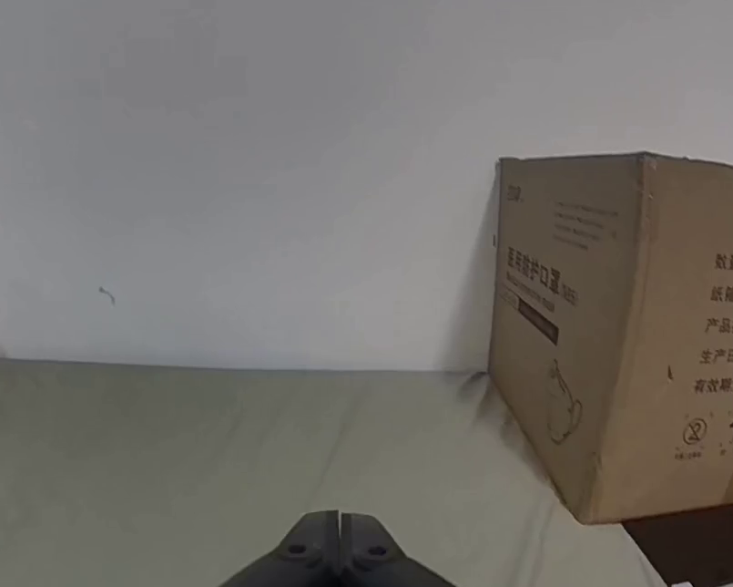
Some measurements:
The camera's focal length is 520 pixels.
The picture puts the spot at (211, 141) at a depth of 1.088 meters.
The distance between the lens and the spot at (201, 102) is 1.067 meters.
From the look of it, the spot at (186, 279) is 1.153 meters from the camera.
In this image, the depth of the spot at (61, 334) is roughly 1.163 meters.
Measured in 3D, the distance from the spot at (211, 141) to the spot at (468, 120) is 0.573 meters.
